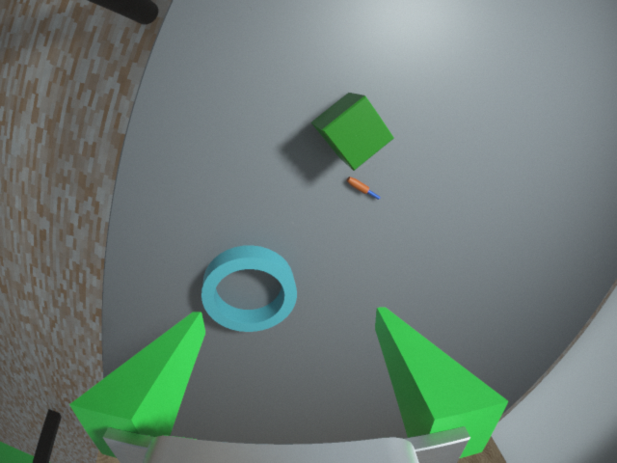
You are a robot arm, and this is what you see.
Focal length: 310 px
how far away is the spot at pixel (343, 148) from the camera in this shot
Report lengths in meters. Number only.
0.247
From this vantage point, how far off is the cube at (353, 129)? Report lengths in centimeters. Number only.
24.1
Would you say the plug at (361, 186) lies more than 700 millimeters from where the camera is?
No
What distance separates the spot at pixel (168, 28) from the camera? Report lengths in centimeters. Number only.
21.0
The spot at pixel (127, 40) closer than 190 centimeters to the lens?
Yes
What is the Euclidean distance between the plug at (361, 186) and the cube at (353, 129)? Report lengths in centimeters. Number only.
7.7
